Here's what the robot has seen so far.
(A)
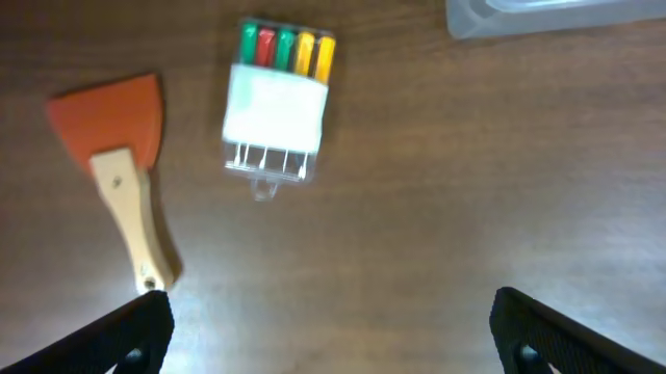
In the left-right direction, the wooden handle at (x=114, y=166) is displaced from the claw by 6.9 in to the left.
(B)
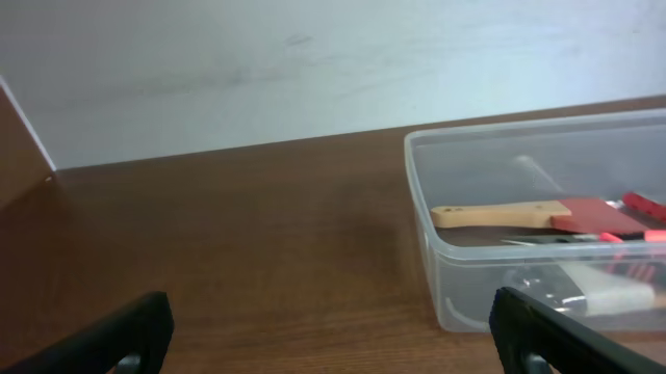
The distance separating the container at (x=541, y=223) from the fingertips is 12.2 in.
